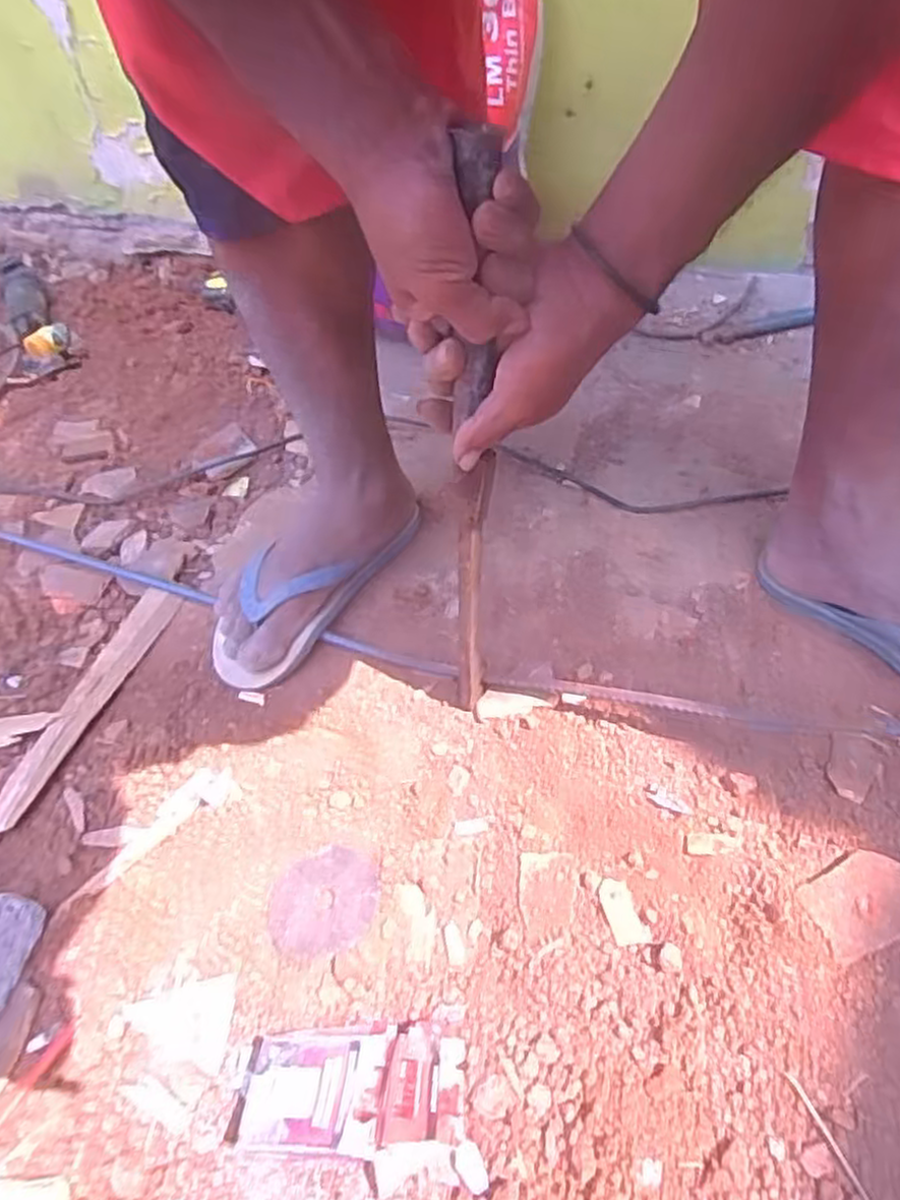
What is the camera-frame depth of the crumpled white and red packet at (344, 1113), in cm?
43.1
